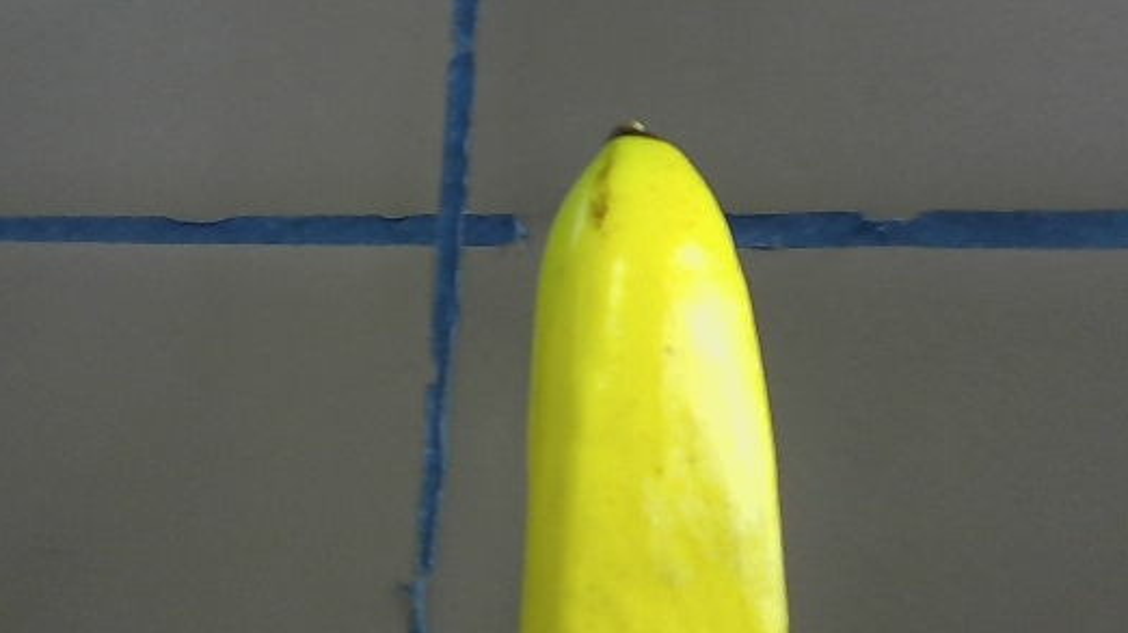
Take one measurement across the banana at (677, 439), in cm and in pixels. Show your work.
Physical span ≈ 3.1 cm
Opposite edges: (530, 439), (772, 439)
Span in the image = 772 - 530 = 242 px
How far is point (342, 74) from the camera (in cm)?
34.1
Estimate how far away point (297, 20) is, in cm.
35.2
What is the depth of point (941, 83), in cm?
27.1
